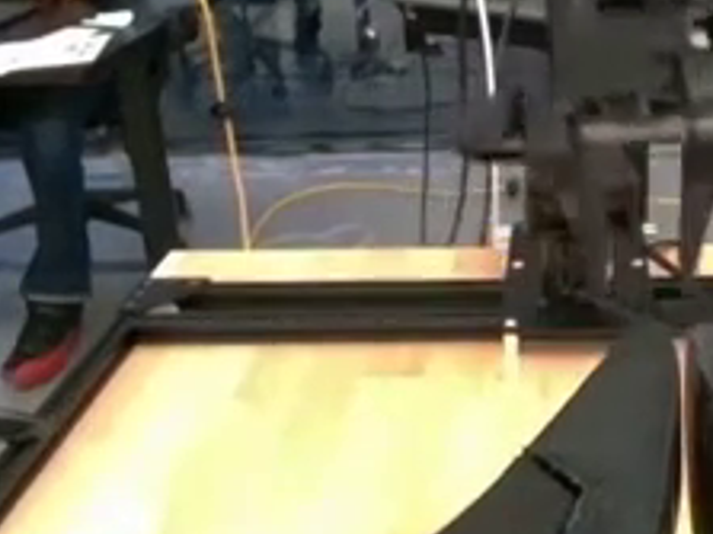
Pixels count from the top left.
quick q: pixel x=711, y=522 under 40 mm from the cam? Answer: nope
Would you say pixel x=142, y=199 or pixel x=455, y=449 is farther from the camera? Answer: pixel x=142, y=199
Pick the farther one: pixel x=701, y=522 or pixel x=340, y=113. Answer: pixel x=340, y=113
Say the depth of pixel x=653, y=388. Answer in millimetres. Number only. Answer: 85
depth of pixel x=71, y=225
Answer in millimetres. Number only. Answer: 2427
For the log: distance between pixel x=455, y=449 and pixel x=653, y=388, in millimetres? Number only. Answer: 634
